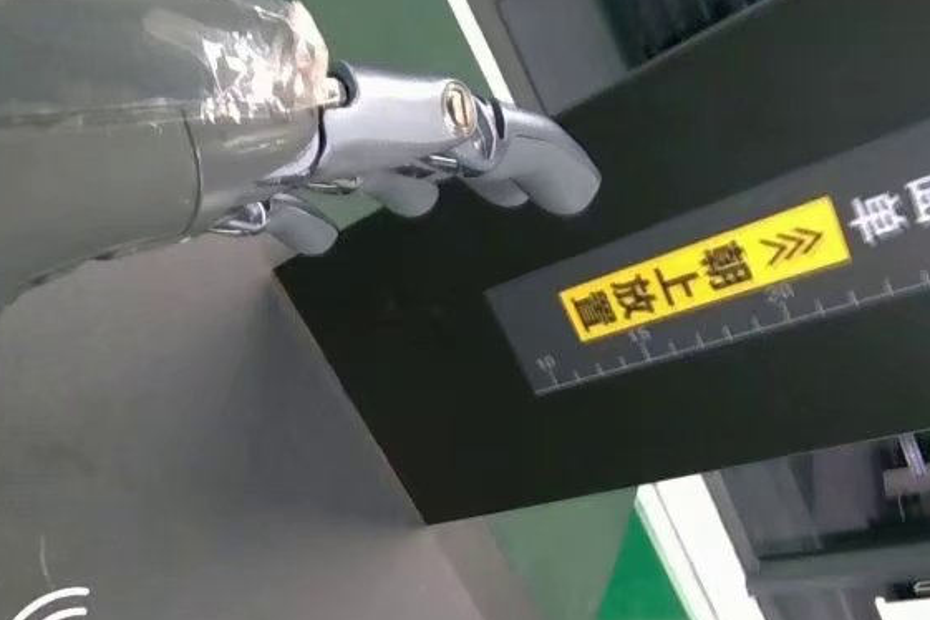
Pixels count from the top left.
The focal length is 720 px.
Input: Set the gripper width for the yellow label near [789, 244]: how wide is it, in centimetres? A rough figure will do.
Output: Around 2 cm across.
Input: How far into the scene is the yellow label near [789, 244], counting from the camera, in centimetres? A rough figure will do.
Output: Roughly 23 cm.
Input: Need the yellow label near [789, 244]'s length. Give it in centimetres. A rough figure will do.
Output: It measures roughly 9 cm.
